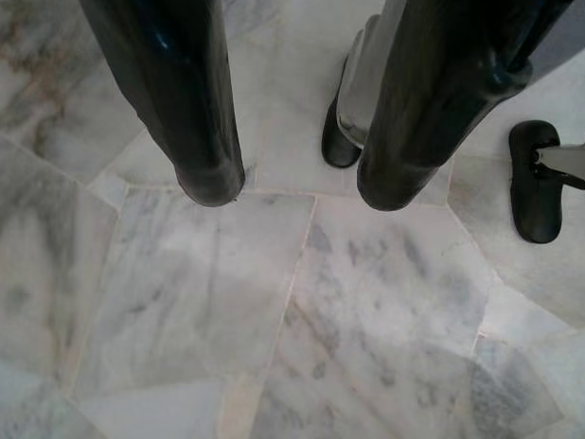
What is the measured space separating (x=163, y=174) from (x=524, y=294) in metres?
0.654

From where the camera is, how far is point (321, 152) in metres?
0.643

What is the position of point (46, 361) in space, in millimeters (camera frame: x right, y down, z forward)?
(-412, 239, 649)

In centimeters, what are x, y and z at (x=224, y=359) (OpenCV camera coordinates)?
(-11.4, 23.6, 65.2)

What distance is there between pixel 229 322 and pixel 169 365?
4.88 inches

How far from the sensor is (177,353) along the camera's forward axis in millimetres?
652

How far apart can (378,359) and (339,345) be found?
74mm

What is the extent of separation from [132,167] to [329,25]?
409 millimetres

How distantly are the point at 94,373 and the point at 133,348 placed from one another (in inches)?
3.11

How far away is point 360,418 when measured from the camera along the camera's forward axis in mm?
664

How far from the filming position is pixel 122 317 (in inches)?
25.71

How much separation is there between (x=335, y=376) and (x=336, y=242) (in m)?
0.228

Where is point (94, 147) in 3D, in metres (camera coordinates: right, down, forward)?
(-0.338, -0.124, 0.654)

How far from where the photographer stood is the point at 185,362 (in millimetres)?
651

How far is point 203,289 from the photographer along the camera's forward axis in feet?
2.149

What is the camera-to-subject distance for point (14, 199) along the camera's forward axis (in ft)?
2.154

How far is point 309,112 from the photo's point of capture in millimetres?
637

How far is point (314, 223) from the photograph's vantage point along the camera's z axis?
65.2cm
